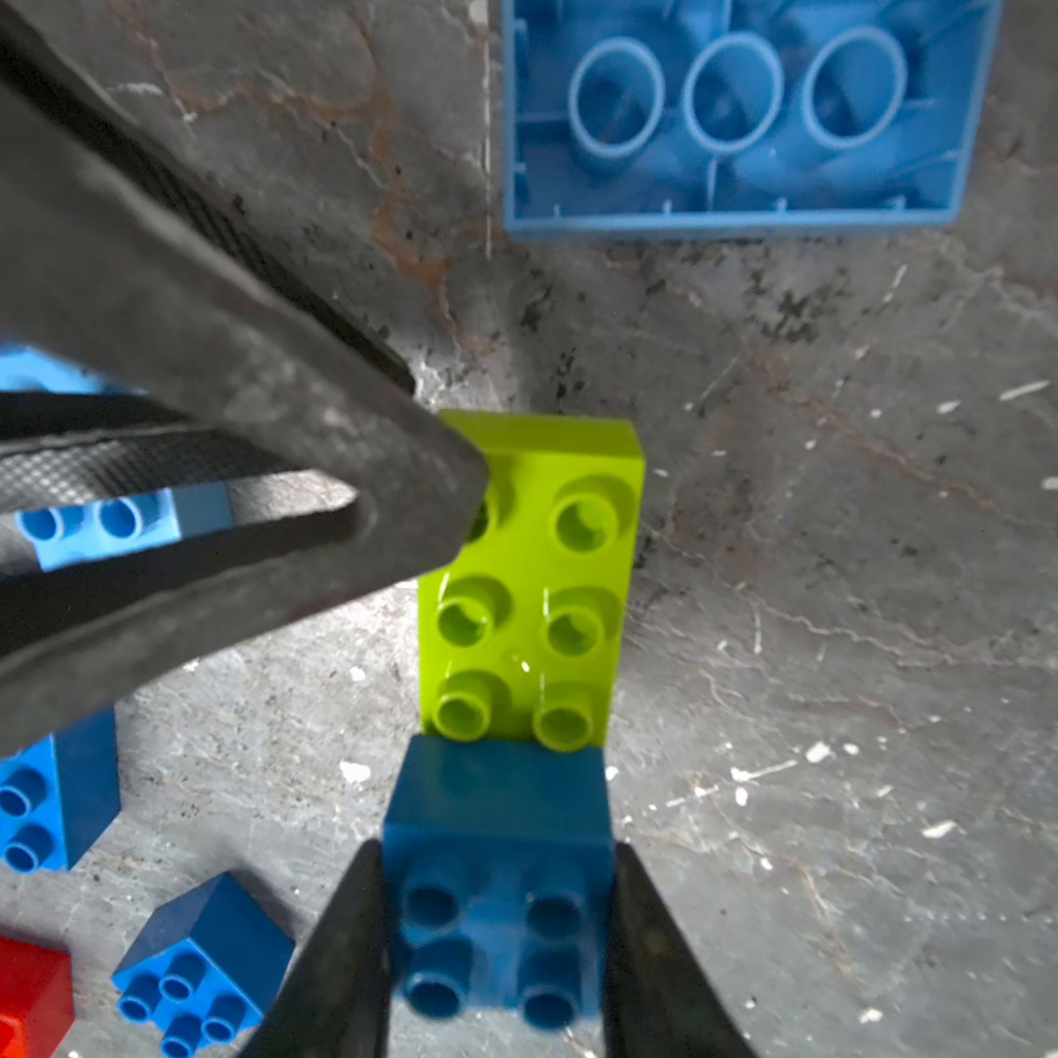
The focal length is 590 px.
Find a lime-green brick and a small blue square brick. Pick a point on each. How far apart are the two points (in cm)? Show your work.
Lime-green brick: at (522, 611), depth: about 8.8 cm
Small blue square brick: at (498, 824), depth: about 8.1 cm
Offset in the image plane: about 2.7 cm
Depth offset = 8.8 - 8.1 = 0.7 cm
Straight-line distance = sqrt(offset in the image plane^2 + depth offset^2) = sqrt(2.7^2 + 0.7^2) = 2.8 cm
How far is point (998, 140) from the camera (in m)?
0.100
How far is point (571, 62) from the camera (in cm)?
8.5
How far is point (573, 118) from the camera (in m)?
0.083
